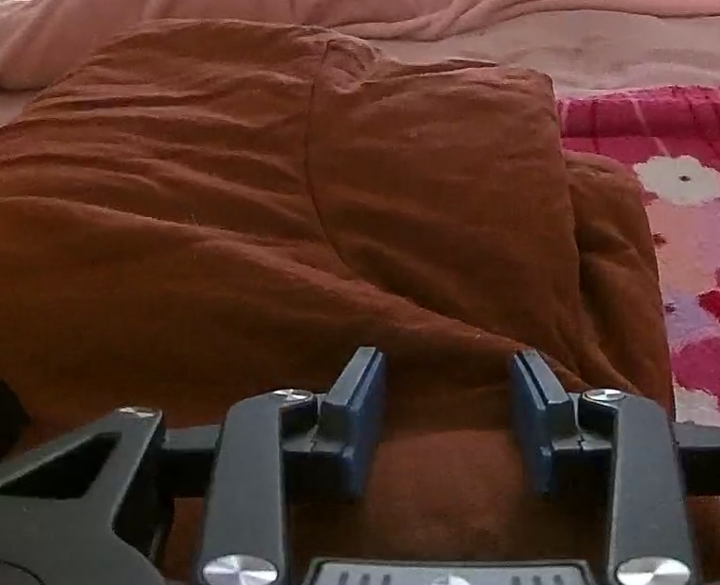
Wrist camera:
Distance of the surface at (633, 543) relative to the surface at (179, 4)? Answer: My estimate is 0.694 metres.
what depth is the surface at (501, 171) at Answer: About 0.204 metres.
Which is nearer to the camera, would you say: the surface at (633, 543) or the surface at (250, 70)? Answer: The surface at (633, 543).
